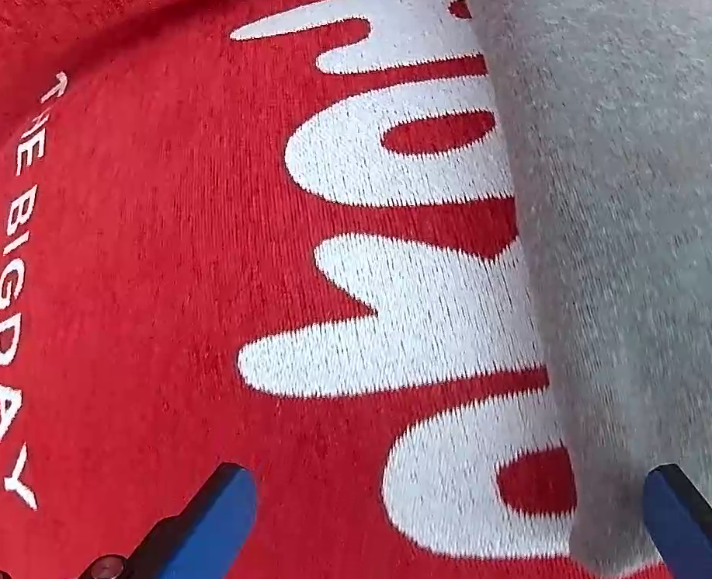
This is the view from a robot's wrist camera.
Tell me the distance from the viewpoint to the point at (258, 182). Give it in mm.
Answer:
About 202 millimetres.
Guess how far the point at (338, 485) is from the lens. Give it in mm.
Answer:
Estimated at 155 millimetres.
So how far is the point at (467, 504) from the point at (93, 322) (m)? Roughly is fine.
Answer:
~0.18 metres
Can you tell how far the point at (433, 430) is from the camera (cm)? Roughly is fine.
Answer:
It's roughly 15 centimetres from the lens.
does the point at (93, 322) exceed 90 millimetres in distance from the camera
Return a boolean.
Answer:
True
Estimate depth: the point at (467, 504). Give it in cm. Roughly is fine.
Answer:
Close to 14 centimetres.
